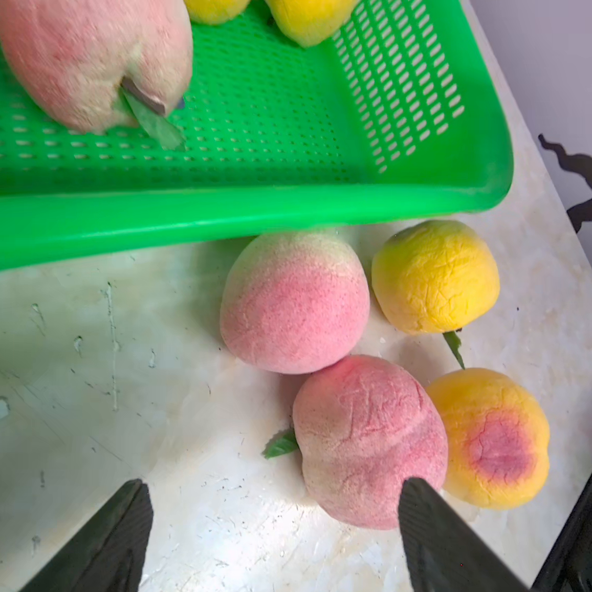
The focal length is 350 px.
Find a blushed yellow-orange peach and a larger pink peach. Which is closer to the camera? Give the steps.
Blushed yellow-orange peach: pixel (492, 413), depth ≈ 19.8 cm
Larger pink peach: pixel (369, 430), depth ≈ 15.8 cm
Comparison: 15.8 < 19.8
Closer: larger pink peach
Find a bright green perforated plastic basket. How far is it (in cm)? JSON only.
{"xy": [355, 129], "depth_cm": 29.4}
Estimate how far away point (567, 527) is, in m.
0.308
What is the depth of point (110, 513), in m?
0.080
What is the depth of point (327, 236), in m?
0.167
